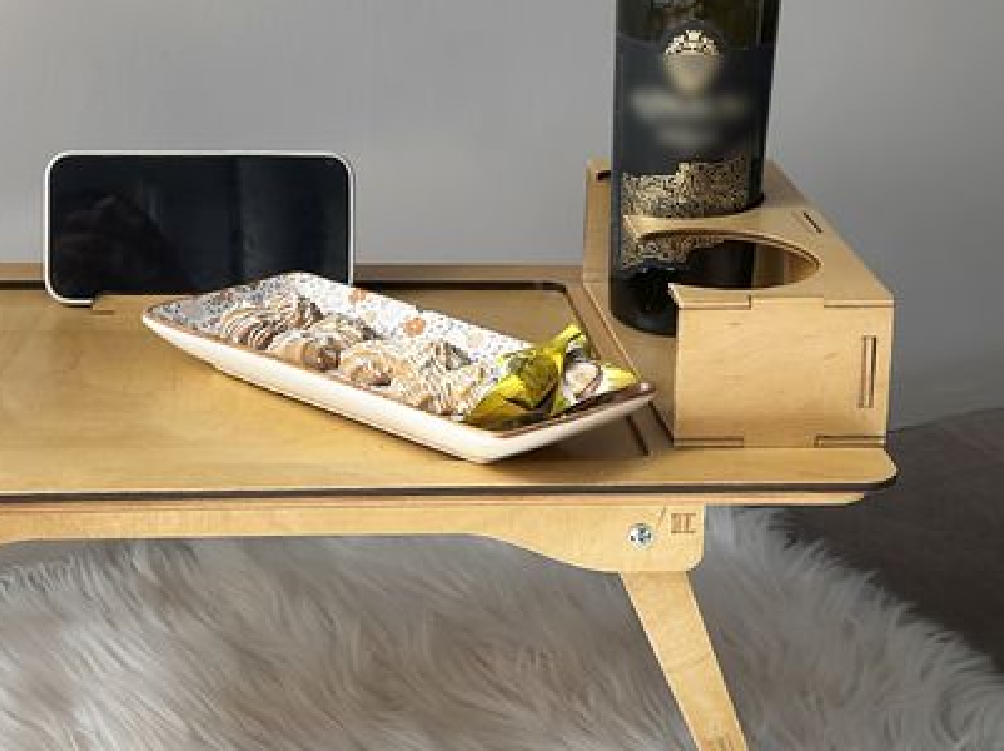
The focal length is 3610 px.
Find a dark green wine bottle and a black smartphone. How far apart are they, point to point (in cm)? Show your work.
Dark green wine bottle: pixel (692, 58), depth ≈ 170.2 cm
Black smartphone: pixel (191, 221), depth ≈ 181.7 cm
Difference in the image plane ≈ 24.8 cm
Depth difference = 181.7 − 170.2 = 11.5 cm
Total distance = √(difference in the image plane² + depth difference²) = √(24.8² + 11.5²) = 27.3 cm
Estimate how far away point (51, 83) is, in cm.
210.5
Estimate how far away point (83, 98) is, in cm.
211.2
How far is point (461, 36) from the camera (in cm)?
215.0
